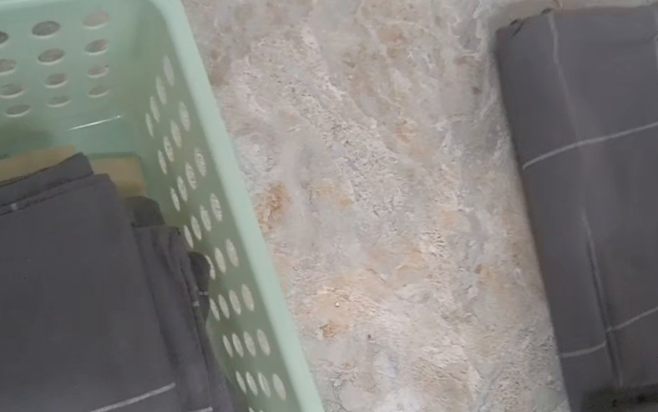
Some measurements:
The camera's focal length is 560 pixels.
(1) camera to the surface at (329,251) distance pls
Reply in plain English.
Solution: 26.4 centimeters, roughly.
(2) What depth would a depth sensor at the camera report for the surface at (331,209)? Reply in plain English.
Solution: Somewhere near 26.9 centimeters.
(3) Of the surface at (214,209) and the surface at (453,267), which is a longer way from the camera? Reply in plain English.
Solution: I think the surface at (453,267).
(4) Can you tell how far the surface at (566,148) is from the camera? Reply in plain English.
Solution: 30.3 centimeters, roughly.
